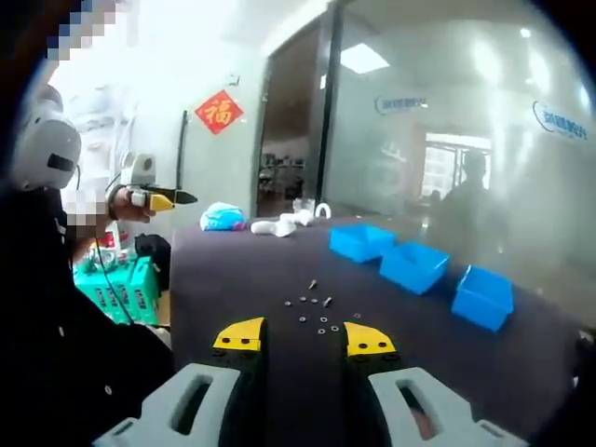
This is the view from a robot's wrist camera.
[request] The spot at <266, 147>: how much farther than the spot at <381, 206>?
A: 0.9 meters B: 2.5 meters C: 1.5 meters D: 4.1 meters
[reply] A
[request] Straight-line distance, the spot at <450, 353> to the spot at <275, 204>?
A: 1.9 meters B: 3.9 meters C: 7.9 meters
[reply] A
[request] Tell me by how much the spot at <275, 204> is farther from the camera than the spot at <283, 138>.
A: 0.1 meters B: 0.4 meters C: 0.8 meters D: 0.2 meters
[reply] B
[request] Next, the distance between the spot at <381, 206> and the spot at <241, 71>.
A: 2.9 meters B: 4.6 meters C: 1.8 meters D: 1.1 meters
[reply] C
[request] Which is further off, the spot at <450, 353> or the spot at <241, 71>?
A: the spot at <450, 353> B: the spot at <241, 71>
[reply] B
